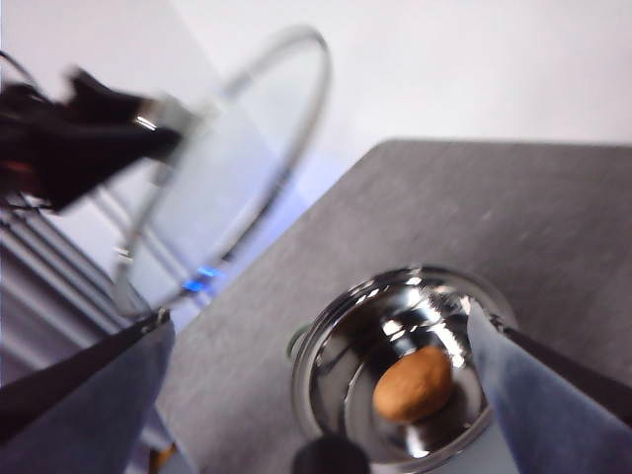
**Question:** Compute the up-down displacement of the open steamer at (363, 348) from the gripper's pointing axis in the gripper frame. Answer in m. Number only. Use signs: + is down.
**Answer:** 0.259

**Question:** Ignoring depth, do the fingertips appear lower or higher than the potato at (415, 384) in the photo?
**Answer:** higher

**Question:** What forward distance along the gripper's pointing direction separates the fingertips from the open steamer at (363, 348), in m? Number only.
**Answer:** 0.351

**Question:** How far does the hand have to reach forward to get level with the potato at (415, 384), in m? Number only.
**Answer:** 0.246

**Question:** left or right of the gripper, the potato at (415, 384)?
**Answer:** right

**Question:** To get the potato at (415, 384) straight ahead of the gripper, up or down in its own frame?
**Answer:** down

